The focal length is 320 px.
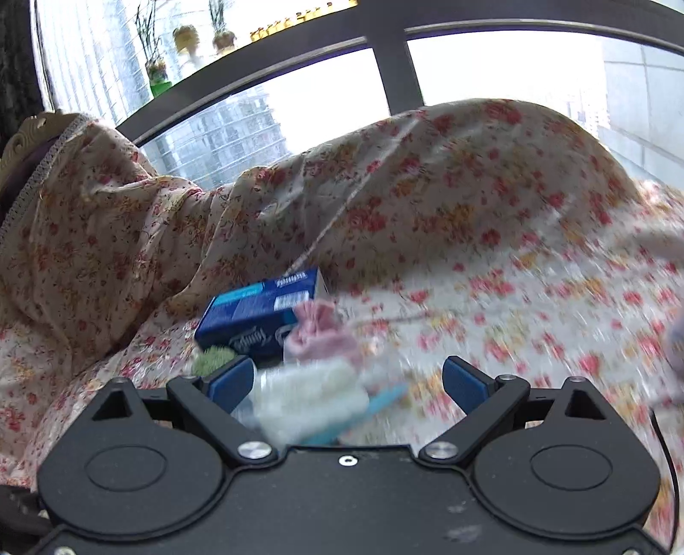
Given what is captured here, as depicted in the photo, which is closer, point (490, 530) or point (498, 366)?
point (490, 530)

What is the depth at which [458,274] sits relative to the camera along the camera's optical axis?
409 millimetres

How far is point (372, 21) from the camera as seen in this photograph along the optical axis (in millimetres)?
424

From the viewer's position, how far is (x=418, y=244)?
1.436 ft

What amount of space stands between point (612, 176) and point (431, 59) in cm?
38.2

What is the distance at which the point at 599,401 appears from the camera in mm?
65

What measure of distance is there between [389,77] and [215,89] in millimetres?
385

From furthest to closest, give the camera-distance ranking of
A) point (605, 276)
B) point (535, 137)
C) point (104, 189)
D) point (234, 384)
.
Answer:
point (104, 189)
point (535, 137)
point (605, 276)
point (234, 384)

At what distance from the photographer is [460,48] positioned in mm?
474

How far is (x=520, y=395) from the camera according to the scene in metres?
0.077

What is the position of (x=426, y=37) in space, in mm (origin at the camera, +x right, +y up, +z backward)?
(145, 461, -457)

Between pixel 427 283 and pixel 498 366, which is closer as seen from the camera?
pixel 498 366

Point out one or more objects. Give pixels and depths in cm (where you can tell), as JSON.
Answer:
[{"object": "pink pouch", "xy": [320, 337], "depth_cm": 29.0}, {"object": "bagged white roll", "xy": [307, 406], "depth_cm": 19.9}, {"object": "window", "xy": [299, 86]}]

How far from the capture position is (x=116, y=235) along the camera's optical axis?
0.504m

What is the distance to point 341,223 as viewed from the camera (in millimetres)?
427

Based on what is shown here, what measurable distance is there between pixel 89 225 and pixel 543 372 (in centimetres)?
76.8

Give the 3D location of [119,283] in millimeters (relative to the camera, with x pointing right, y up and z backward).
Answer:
(-467, -1, -524)

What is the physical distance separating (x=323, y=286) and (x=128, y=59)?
0.840 meters
